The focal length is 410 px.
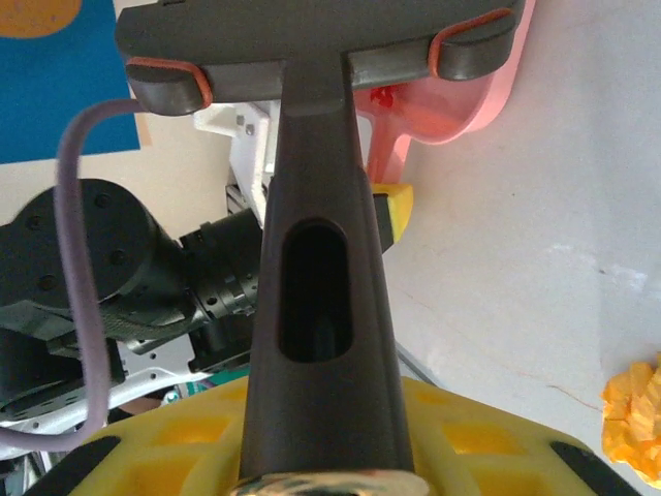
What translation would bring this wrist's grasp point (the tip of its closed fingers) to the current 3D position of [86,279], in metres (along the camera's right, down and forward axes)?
(-0.090, -0.022, 0.053)

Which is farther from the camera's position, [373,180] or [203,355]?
[203,355]

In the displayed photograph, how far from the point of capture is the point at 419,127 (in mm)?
239

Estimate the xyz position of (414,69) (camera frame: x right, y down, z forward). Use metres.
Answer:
(0.026, -0.054, 0.123)

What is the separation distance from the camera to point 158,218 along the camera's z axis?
2.149ft

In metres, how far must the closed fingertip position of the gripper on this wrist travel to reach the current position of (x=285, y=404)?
0.04

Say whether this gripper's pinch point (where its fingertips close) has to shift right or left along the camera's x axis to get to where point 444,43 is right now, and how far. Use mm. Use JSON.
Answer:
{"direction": "right", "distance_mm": 32}

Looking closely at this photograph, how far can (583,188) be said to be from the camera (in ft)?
0.65

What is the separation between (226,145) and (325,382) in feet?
2.16

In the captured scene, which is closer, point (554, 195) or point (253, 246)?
point (554, 195)

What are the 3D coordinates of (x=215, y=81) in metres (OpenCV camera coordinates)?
(-0.035, -0.052, 0.125)

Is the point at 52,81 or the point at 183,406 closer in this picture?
the point at 183,406

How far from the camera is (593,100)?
0.18 metres

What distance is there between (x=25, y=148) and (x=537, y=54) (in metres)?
0.59

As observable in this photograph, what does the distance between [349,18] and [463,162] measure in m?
0.15

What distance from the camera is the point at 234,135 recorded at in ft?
0.75

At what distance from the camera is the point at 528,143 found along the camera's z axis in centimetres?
21.6

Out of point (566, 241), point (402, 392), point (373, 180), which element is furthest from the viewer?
point (373, 180)

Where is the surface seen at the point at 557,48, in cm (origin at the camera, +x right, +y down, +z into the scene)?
(11.0, -9.6, 19.2)

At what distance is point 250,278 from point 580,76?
20.1cm

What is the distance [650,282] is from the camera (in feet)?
0.59

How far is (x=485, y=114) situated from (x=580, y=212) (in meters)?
0.07

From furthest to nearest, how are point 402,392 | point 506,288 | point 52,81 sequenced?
point 52,81 → point 506,288 → point 402,392

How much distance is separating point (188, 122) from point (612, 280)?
0.59 metres

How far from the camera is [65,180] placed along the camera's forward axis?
0.491 ft

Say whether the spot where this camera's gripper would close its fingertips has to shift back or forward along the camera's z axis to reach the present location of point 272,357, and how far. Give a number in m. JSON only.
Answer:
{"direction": "back", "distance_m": 0.032}

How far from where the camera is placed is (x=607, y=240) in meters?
0.19
